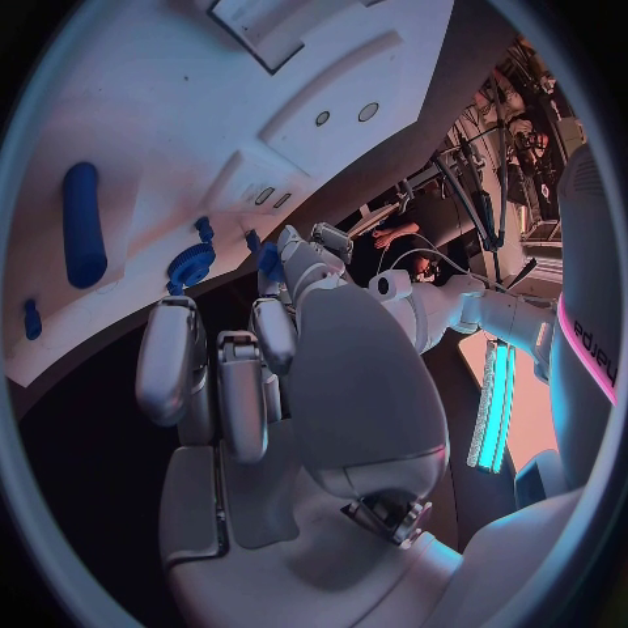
Seen from the camera, pixel (216, 134) lies at a depth of 3.0 inches.
From the lens, pixel (217, 149) is about 3.4 inches away.
From the viewpoint of this photo, pixel (432, 359) is 76.3 inches away.
The camera depth at pixel (402, 166) is 14.0 inches.
distance from pixel (432, 359) to pixel (217, 149) is roughly 100.4 inches
The straight-line distance between pixel (164, 264) and pixel (351, 186) is 13.4 inches.
The distance from pixel (194, 258) to pixel (402, 166) is 19.1 inches.
